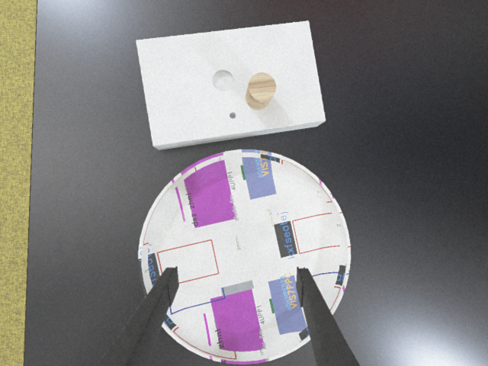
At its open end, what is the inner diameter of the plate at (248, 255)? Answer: About 6.2in.
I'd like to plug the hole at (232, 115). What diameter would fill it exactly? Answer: About 0.2in.
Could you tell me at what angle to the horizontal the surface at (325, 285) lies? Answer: About 26°.
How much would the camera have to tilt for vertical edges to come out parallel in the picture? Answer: About 85°.
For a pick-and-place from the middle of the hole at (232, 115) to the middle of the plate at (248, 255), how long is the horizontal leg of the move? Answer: About 4.2in.
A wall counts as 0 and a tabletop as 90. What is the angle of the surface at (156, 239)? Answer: About 63°.
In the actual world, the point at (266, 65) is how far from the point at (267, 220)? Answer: About 4.8in.
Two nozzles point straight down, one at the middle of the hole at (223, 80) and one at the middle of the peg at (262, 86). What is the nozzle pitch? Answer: About 1.2in.
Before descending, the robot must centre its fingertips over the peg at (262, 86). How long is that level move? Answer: About 5.1in.
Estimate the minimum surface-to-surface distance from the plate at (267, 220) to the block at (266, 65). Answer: About 0.5in.
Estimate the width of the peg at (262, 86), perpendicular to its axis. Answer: About 0.8in.
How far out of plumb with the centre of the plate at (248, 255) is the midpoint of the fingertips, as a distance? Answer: About 0.5in.
